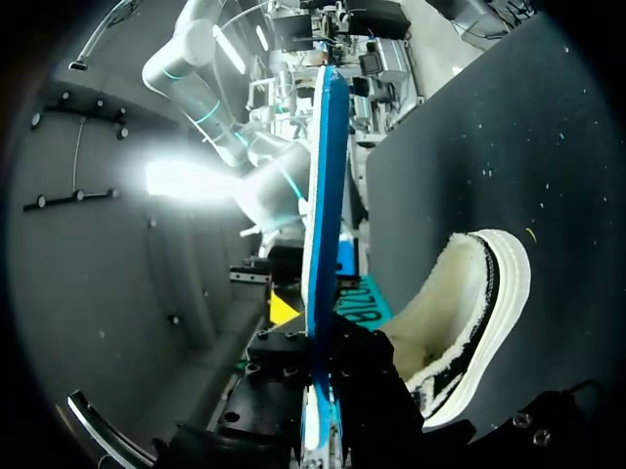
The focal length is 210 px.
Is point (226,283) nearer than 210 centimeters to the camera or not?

no

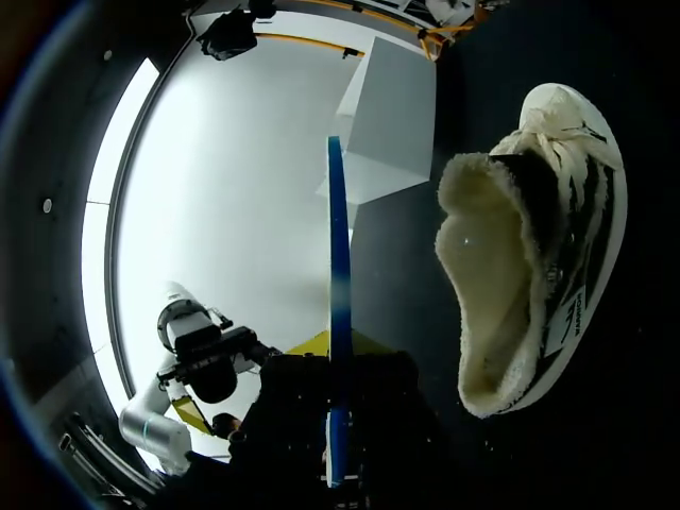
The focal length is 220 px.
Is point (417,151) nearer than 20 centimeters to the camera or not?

no

